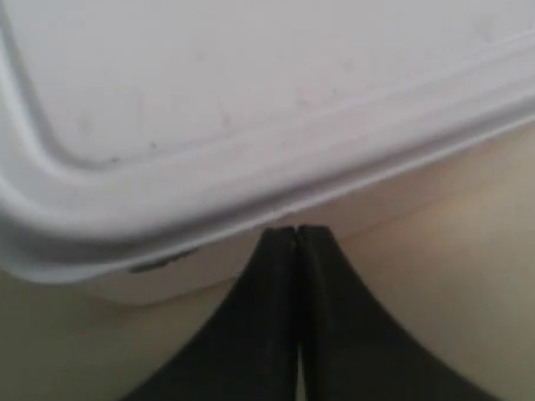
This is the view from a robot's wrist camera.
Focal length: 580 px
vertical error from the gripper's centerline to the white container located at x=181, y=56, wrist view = Up 4 cm
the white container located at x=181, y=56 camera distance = 11 cm
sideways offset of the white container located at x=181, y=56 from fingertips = Left 2 cm
